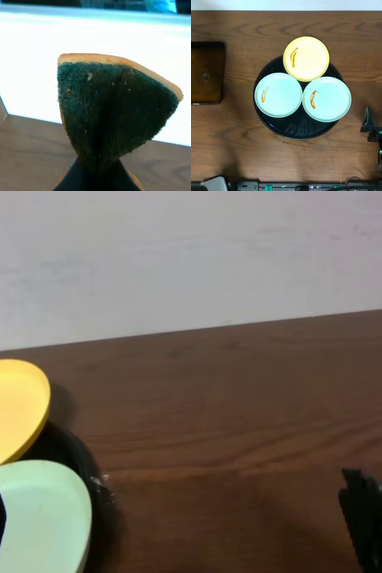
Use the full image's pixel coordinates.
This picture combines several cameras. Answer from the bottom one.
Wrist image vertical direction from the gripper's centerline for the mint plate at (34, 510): down
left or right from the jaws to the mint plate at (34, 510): left
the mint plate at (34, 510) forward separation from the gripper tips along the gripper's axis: 0.144 m
